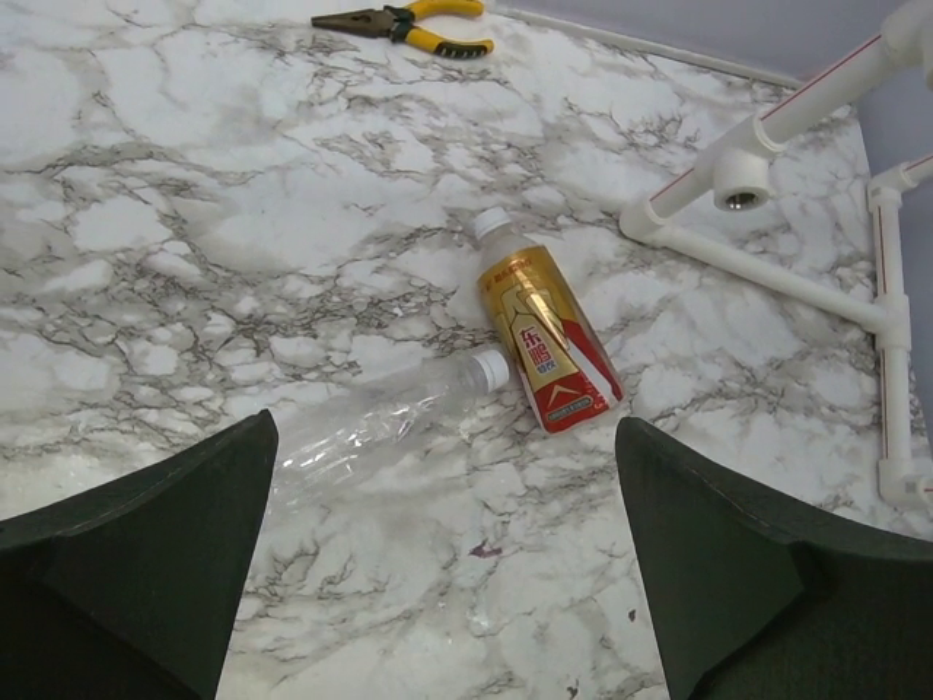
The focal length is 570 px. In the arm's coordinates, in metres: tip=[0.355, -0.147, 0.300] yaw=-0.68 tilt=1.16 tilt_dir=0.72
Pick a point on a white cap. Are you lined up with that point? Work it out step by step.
White cap: at (497, 218)
Going straight down, the gripper lands at: (309, 477)
Error right in the image ≈ 0.126 m
Error up in the image ≈ 0.205 m
Image right, in the arm's axes = (cos(yaw), sin(yaw)) = (cos(-0.68), sin(-0.68)) = (0.778, -0.629)
Image up, in the arm's axes = (-sin(yaw), cos(yaw)) = (0.629, 0.778)
Move = error right × image right + error up × image up = 0.126 × (0.778, -0.629) + 0.205 × (0.629, 0.778) = (0.227, 0.080) m
Goal = tip + move = (0.355, -0.147) + (0.227, 0.080) = (0.582, -0.067) m
Length of the move = √(0.227² + 0.080²) = 0.241 m
Lined up (within 0.02 m)? 0.241 ≥ 0.02, so no
